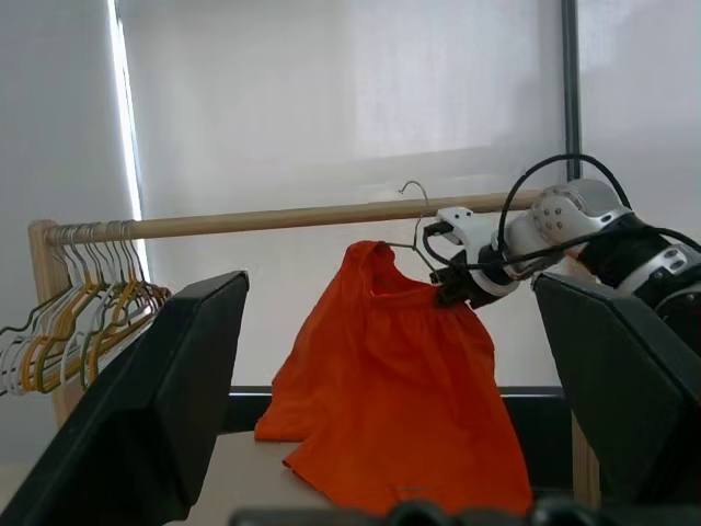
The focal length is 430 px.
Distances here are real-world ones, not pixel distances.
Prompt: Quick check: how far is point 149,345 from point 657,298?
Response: Roughly 36.0 cm

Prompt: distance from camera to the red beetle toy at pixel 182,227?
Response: No red beetle toy visible

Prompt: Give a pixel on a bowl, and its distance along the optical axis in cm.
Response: Not in frame

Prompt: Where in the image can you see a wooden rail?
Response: 285,218

